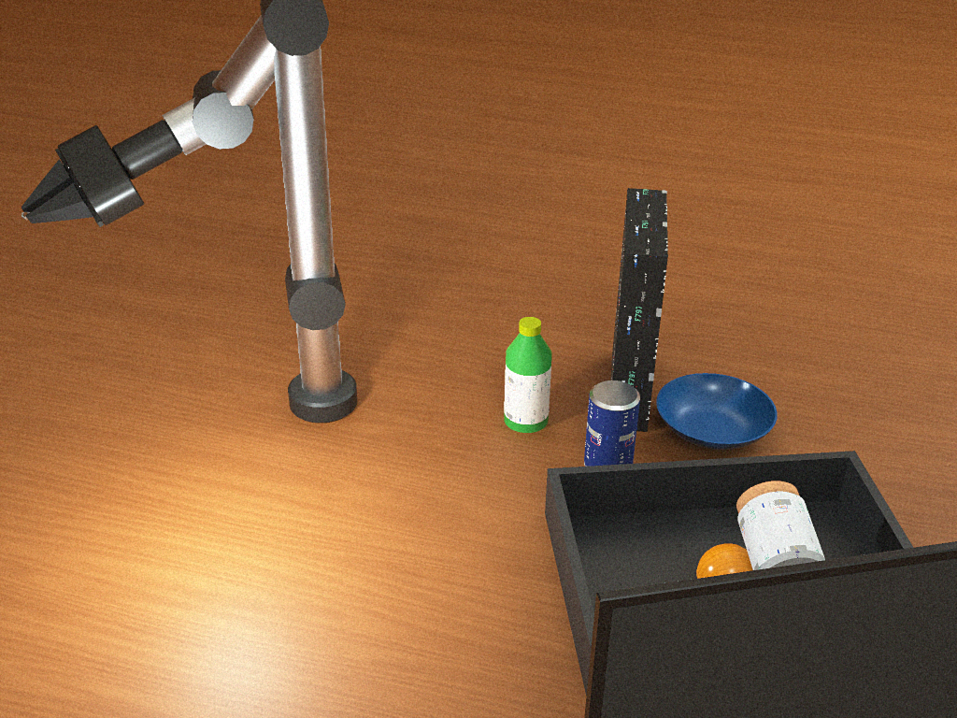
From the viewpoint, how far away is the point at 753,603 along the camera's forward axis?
758 millimetres

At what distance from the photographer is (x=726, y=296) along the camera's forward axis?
6.323 ft

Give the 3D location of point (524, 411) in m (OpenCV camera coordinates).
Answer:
(0.065, 0.074, 1.587)

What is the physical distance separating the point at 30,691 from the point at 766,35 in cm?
256.9

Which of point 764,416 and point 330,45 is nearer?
point 764,416

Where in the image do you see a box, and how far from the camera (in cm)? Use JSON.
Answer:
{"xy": [640, 294], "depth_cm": 148.9}

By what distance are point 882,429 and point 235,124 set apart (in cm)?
98.7

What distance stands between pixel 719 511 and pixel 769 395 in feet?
0.95

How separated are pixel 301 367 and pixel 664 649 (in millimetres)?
940

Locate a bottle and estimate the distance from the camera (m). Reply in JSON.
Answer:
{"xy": [527, 379], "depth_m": 1.555}

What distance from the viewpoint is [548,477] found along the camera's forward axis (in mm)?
1422

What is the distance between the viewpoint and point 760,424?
160.2 centimetres

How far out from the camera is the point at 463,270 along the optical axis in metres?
1.99

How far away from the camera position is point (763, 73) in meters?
2.84

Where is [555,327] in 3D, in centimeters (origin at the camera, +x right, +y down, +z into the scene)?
(12.5, -5.1, 184.0)

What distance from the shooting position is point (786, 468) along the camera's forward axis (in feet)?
4.75

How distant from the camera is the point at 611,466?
1.43m

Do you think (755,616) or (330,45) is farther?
(330,45)
